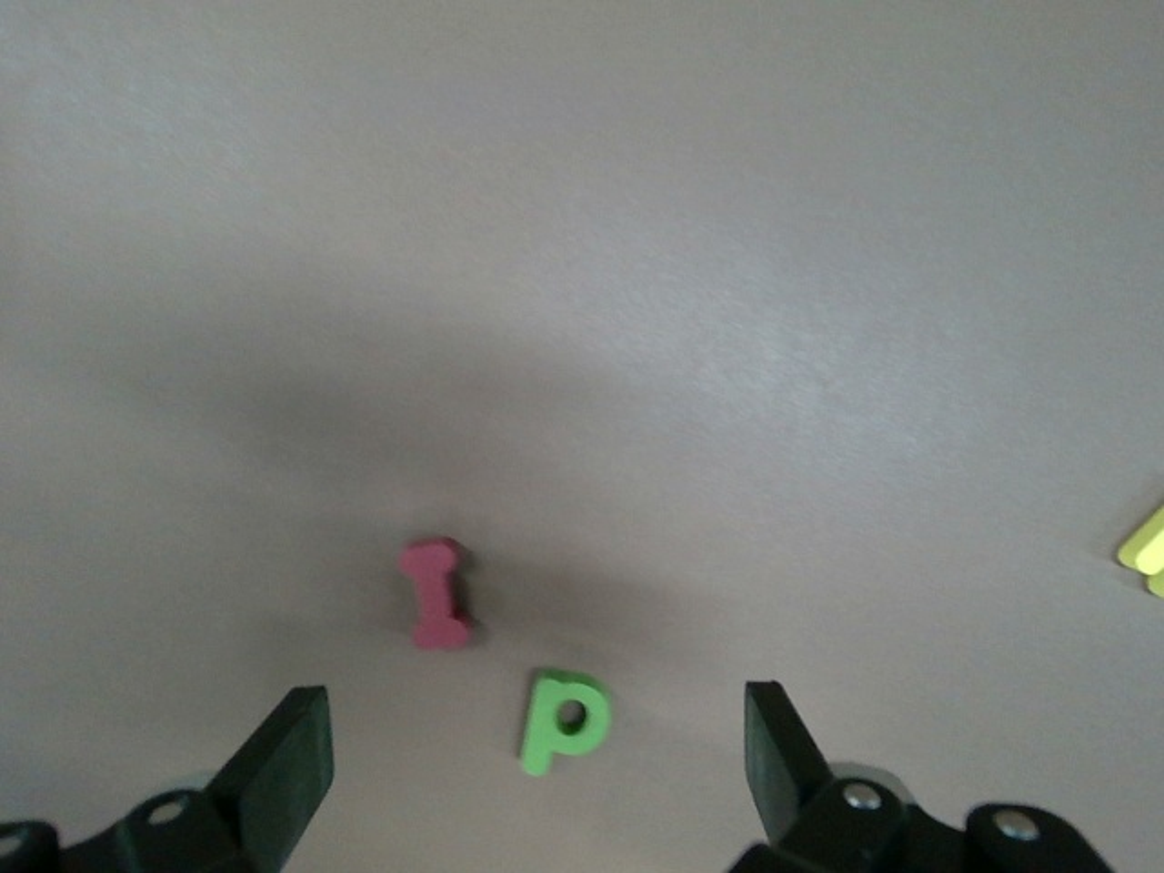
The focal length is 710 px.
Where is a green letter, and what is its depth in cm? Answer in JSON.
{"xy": [551, 735], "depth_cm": 21.5}
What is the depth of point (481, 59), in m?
0.201
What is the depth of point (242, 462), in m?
0.212
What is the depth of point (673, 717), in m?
0.223
